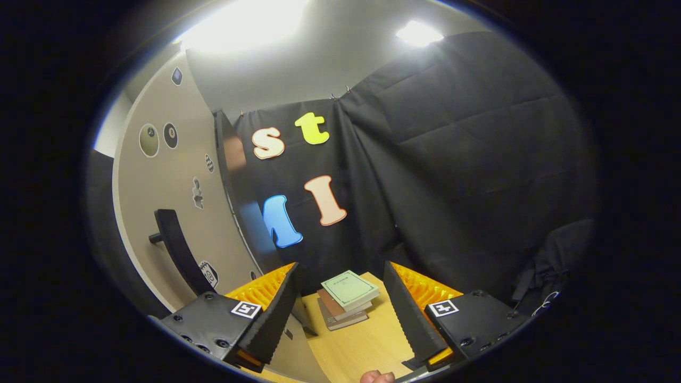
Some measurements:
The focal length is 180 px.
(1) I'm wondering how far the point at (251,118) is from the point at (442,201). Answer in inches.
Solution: My estimate is 49 inches.
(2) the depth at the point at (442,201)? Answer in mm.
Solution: Estimated at 718 millimetres.
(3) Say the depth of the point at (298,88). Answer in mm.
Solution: Estimated at 1097 millimetres.
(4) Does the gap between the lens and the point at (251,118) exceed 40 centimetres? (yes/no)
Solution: yes
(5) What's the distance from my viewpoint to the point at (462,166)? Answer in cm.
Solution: Depth: 60 centimetres.
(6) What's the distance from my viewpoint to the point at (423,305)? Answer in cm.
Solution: The depth is 7 centimetres.
